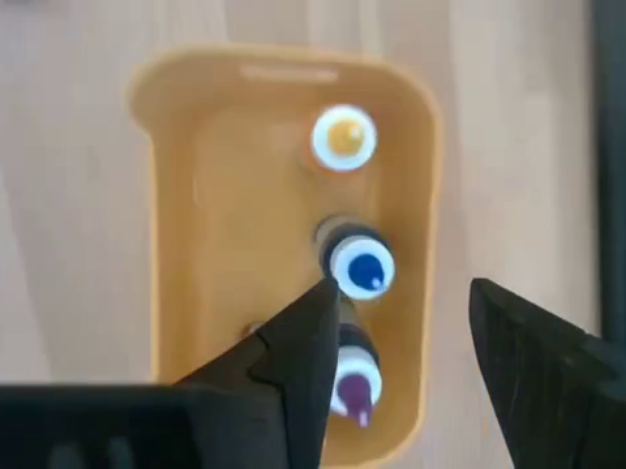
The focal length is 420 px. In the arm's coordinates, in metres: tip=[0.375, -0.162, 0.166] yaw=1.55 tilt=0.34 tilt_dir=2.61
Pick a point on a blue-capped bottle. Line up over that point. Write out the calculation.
Blue-capped bottle: at (354, 249)
Where the gripper would land: (352, 264)
Offset right in the picture ≈ 0.001 m
Offset up in the picture ≈ 0.006 m
Picture right, in the arm's axes = (cos(yaw), sin(yaw)) = (cos(1.55), sin(1.55)) = (0.021, 1.000)
Picture up, in the arm's axes = (-sin(yaw), cos(yaw)) = (-1.000, 0.021)
Move = offset right × picture right + offset up × picture up = 0.001 × (0.021, 1.000) + 0.006 × (-1.000, 0.021) = (-0.006, 0.001) m
Target = tip + move = (0.375, -0.162) + (-0.006, 0.001) = (0.369, -0.161) m
Distance to move = √((-0.006)² + 0.001²) = 0.006 m
Lined up to begin with (within 0.02 m)? 0.006 < 0.02, so yes
